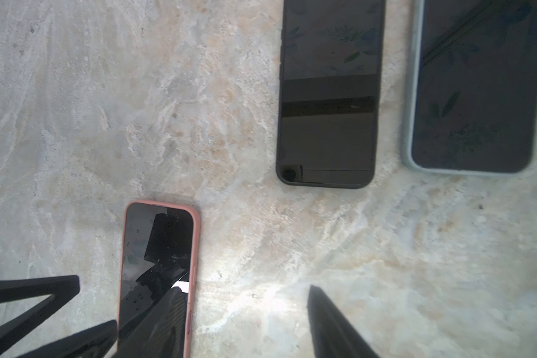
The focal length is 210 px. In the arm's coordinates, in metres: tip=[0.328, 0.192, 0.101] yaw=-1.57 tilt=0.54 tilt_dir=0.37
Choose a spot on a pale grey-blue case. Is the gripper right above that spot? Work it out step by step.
Pale grey-blue case: pixel (473, 85)
Spot straight below the gripper: (264, 246)
Gap right in the image ≈ 0.143 m
Gap up in the image ≈ 0.112 m
Image right, in the arm's axes = (cos(yaw), sin(yaw)) = (cos(-1.57), sin(-1.57)) = (0.001, -1.000)
Image up, in the arm's axes = (-sin(yaw), cos(yaw)) = (1.000, 0.001)
Move = gap right × image right + gap up × image up = 0.143 × (0.001, -1.000) + 0.112 × (1.000, 0.001) = (0.112, -0.143) m
New position = tip + move = (0.328, 0.192) + (0.112, -0.143) = (0.440, 0.049) m
Distance to move = √(0.112² + (-0.143)²) = 0.182 m
Lined up (within 0.02 m)? 0.182 ≥ 0.02, so no
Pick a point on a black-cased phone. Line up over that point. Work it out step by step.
Black-cased phone: pixel (327, 92)
Spot straight below the gripper: (264, 246)
Gap right in the image ≈ 0.051 m
Gap up in the image ≈ 0.117 m
Image right, in the arm's axes = (cos(yaw), sin(yaw)) = (cos(-1.57), sin(-1.57)) = (0.001, -1.000)
Image up, in the arm's axes = (-sin(yaw), cos(yaw)) = (1.000, 0.001)
Move = gap right × image right + gap up × image up = 0.051 × (0.001, -1.000) + 0.117 × (1.000, 0.001) = (0.117, -0.051) m
New position = tip + move = (0.328, 0.192) + (0.117, -0.051) = (0.445, 0.141) m
Distance to move = √(0.117² + (-0.051)²) = 0.128 m
Lined up before the move (within 0.02 m)? 0.128 ≥ 0.02, so no
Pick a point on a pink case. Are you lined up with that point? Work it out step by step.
Pink case: pixel (195, 250)
Spot straight below the gripper: (264, 246)
Gap right in the image ≈ -0.062 m
Gap up in the image ≈ -0.005 m
Image right, in the arm's axes = (cos(yaw), sin(yaw)) = (cos(-1.57), sin(-1.57)) = (0.001, -1.000)
Image up, in the arm's axes = (-sin(yaw), cos(yaw)) = (1.000, 0.001)
Move = gap right × image right + gap up × image up = -0.062 × (0.001, -1.000) + (-0.005) × (1.000, 0.001) = (-0.005, 0.062) m
New position = tip + move = (0.328, 0.192) + (-0.005, 0.062) = (0.323, 0.254) m
Distance to move = √((-0.005)² + 0.062²) = 0.062 m
Lined up (within 0.02 m)? 0.062 ≥ 0.02, so no
